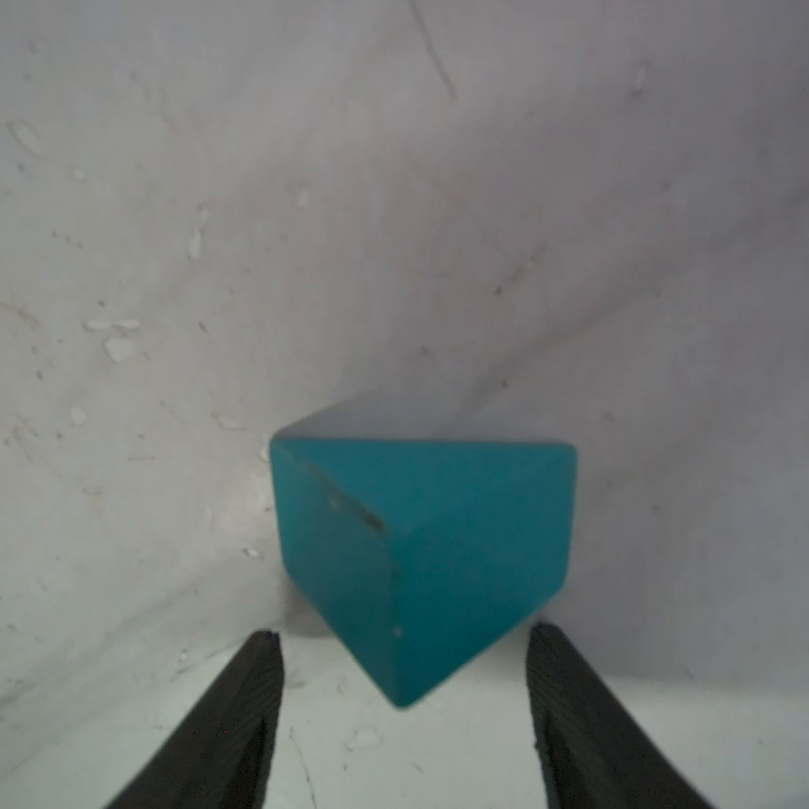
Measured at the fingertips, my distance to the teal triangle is 45 mm.
